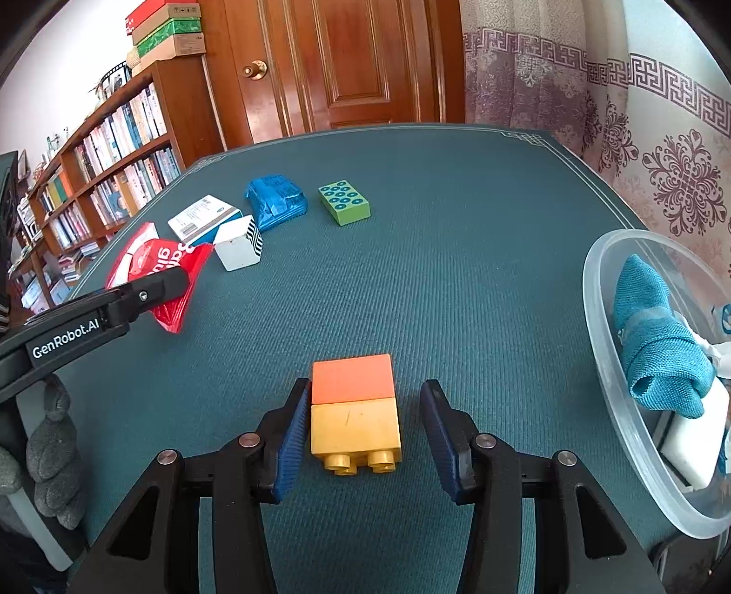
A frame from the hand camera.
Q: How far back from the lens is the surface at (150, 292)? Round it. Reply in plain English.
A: I'd say 12 centimetres.
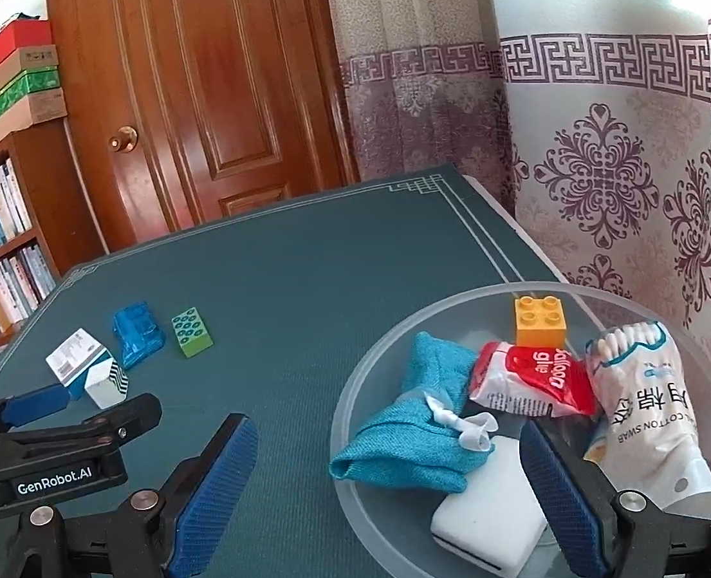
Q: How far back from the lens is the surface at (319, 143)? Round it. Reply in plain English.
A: I'd say 95 centimetres.
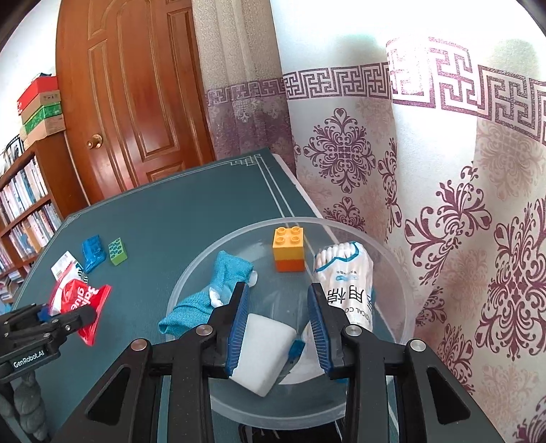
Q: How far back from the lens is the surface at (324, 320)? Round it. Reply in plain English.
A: I'd say 8 centimetres.
